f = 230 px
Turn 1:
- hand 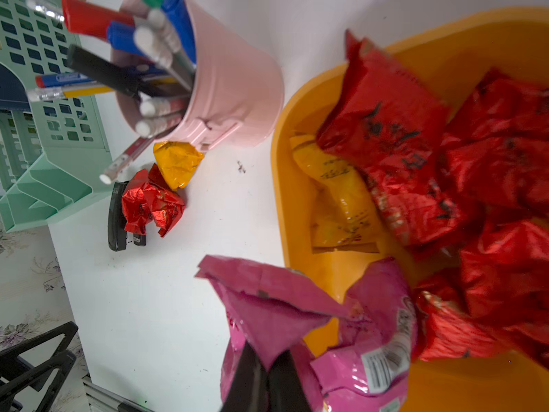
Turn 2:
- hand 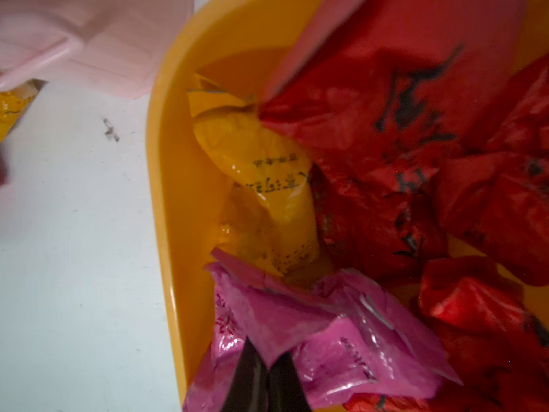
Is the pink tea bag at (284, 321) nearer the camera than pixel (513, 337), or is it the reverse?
Looks like the pink tea bag at (284, 321).
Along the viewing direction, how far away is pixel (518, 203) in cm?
Estimated at 8 cm.
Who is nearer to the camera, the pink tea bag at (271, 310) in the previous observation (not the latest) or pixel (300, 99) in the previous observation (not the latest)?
The pink tea bag at (271, 310) in the previous observation (not the latest) is nearer.
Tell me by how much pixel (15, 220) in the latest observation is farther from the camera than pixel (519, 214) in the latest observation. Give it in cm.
Approximately 9 cm.
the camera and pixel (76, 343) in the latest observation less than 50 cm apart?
Yes.
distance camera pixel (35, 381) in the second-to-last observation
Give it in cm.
I'd estimate 22 cm.
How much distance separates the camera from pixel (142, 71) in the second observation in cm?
Estimated at 11 cm.
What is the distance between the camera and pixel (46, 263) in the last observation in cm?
It's roughly 18 cm from the lens.
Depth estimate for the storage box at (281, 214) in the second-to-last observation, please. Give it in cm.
Roughly 18 cm.
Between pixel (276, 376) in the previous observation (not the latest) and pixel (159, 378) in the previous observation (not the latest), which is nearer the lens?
Pixel (276, 376) in the previous observation (not the latest), by the look of it.
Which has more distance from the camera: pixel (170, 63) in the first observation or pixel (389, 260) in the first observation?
The more distant is pixel (389, 260) in the first observation.
